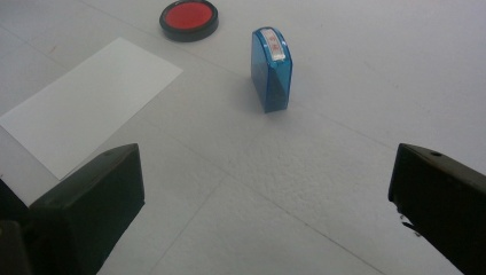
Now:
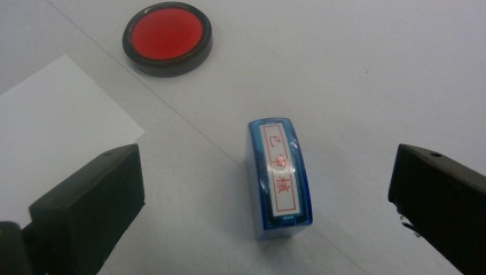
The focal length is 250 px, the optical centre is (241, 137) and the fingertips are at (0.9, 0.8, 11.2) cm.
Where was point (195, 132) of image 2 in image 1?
[216, 67]
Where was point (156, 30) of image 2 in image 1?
[182, 13]
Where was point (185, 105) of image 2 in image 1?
[206, 55]
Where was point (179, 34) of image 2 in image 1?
[197, 15]
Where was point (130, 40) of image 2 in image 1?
[164, 19]
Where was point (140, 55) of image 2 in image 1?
[171, 27]
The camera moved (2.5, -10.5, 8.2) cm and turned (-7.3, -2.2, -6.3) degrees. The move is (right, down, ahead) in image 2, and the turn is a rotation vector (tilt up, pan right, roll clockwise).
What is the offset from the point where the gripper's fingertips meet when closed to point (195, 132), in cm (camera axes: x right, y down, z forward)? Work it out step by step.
In image 1: (216, 67)
Lens distortion: small
With the camera's turn undone = (216, 67) rotated by (7.3, 2.2, 6.3) degrees = (235, 30)
Parallax in y = 30 - 132 = -102 px
Pixels from centre = 30 - 137 = -107 px
Depth = (focal length · move down - pixels from centre · move ahead) / parallax = (250 · (-10.5) - (-107) · 8.2) / (-102) = (-2625 - (-877.4)) / (-102) = -1747.6 / (-102) = 17.1 cm
Right of the camera = (x - centre x) · depth / focal length = (195 - 241) · 17.1 / 250 = -3.1 cm
Down from the camera = (y - centre y) · depth / focal length = (132 - 137) · 17.1 / 250 = -0.3 cm
From the fingertips = (right, down, depth) - fingertips = (-3.1, -0.3, 17.1) - (0.9, 0.8, 11.2) = (-4.0, -1.1, 5.9) cm
Is that point where the fingertips would close? no
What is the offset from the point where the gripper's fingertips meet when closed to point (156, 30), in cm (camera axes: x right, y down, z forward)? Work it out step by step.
In image 1: (182, 13)
Lens distortion: small
With the camera's turn undone = (182, 13) rotated by (7.3, 2.2, 6.3) degrees = (205, -34)
Parallax in y = -34 - 30 = -64 px
Pixels from centre = -34 - 137 = -171 px
Depth = (focal length · move down - pixels from centre · move ahead) / parallax = (250 · (-10.5) - (-171) · 8.2) / (-64) = (-2625 - (-1402.2)) / (-64) = -1222.8 / (-64) = 19.1 cm
Right of the camera ≈ -6.6 cm
Down from the camera ≈ -8.3 cm
From the fingertips = (right, down, depth) - fingertips = (-6.6, -8.3, 19.1) - (0.9, 0.8, 11.2) = (-7.5, -9.1, 7.9) cm
Is that point where the fingertips would close? no
